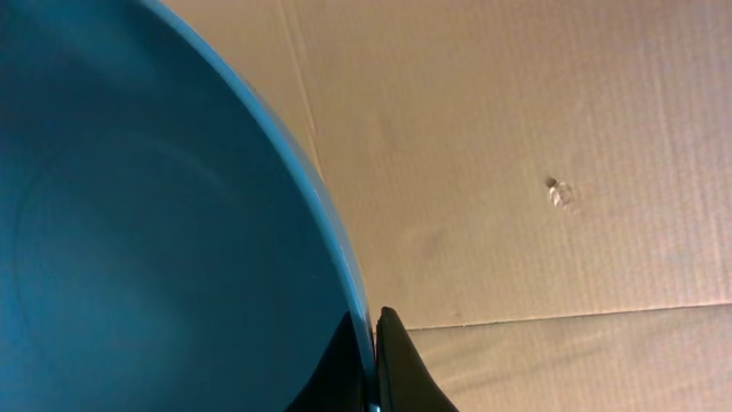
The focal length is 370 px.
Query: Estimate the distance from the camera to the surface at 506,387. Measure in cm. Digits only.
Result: 34.7
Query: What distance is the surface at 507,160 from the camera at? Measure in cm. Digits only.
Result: 30.1
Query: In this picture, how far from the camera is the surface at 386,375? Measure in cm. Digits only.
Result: 6.4
